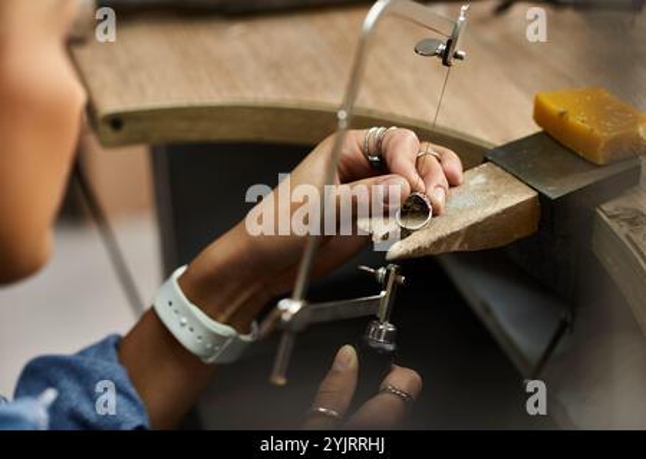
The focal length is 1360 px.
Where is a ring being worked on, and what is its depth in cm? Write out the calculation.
Location: (415, 211)
Edge pixels: (401, 227), (427, 197)
Size in pixels = √((427 - 401)² + (227 - 197)²) = 40 px
Real size ≈ 2.1 cm
Distance from the camera = focal length × real size / size in pixels = 1360 × 2.1 / 40 = 71.4 cm
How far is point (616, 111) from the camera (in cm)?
77.5
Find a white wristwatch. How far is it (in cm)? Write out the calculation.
Location: (198, 326)
Edge pixels: (157, 293), (239, 357)
Size in pixels = √((239 - 157)² + (357 - 293)²) = 104 px
Real size ≈ 6.3 cm
Distance from the camera = focal length × real size / size in pixels = 1360 × 6.3 / 104 = 82.4 cm
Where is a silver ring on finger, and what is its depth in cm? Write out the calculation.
Location: (372, 149)
Edge pixels: (371, 128), (375, 168)
Size in pixels = √((375 - 371)² + (168 - 128)²) = 40 px
Real size ≈ 2.3 cm
Distance from the camera = focal length × real size / size in pixels = 1360 × 2.3 / 40 = 78.2 cm
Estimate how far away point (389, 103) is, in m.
0.94
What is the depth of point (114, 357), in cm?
85.6
